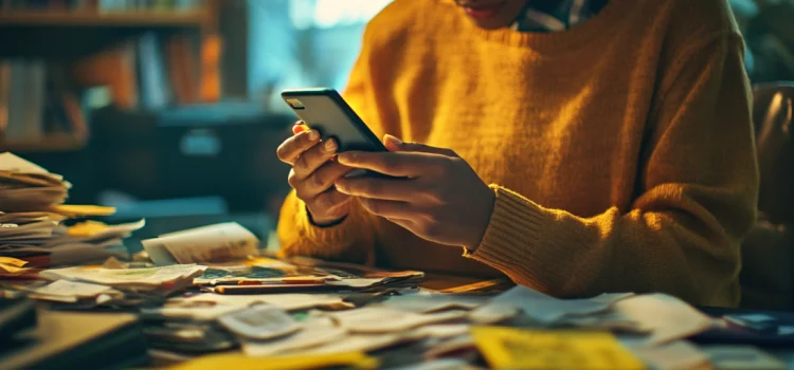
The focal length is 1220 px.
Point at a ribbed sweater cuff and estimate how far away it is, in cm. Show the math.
Pixel: (511, 236)
Endpoints: (510, 276), (515, 192)
Apparent span = √((515 − 510)² + (276 − 192)²) = 84 px
Real span ≈ 8.3 cm
Distance from the camera = focal length × real span / apparent span = 1220 × 8.3 / 84 = 120.5 cm
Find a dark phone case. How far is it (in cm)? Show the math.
Pixel: (335, 122)
Endpoints: (287, 89), (390, 177)
Apparent span = √((390 − 287)² + (177 − 89)²) = 135 px
Real span ≈ 13.4 cm
Distance from the camera = focal length × real span / apparent span = 1220 × 13.4 / 135 = 121.1 cm
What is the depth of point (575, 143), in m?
1.405
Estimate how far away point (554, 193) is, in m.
1.409
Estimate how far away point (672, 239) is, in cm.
125.3
